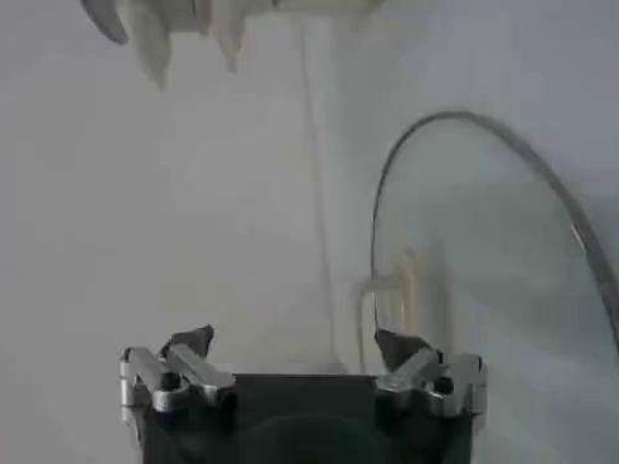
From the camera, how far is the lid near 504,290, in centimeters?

24.3 centimeters.

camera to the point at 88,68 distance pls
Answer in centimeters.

59.9 centimeters.

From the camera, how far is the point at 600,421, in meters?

0.191 meters.

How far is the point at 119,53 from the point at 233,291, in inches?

16.1 inches.

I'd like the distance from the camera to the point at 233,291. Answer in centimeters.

67.4 centimeters.

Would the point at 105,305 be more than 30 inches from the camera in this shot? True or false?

False.

